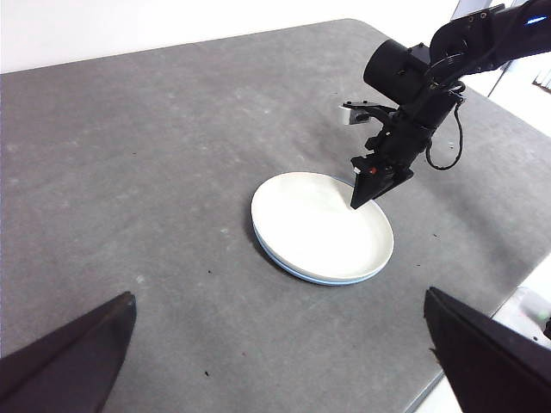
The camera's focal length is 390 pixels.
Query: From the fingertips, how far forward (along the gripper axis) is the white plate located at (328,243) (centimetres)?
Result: That'd be 38 centimetres.
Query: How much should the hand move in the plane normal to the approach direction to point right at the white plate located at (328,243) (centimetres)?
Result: Shift 6 centimetres right and 16 centimetres down.
